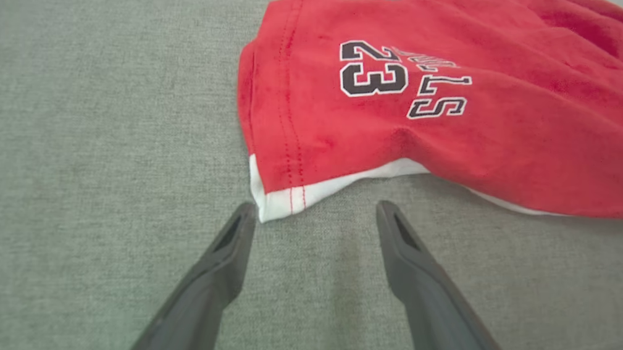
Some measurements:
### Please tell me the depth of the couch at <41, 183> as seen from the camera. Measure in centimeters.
11.8 cm

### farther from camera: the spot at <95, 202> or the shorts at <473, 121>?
the shorts at <473, 121>

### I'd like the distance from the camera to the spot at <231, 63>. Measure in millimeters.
171 mm

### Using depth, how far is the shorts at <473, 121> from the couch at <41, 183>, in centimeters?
19.7 cm

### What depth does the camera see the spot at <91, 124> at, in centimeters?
13.6 cm

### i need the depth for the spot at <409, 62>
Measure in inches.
6.4 in

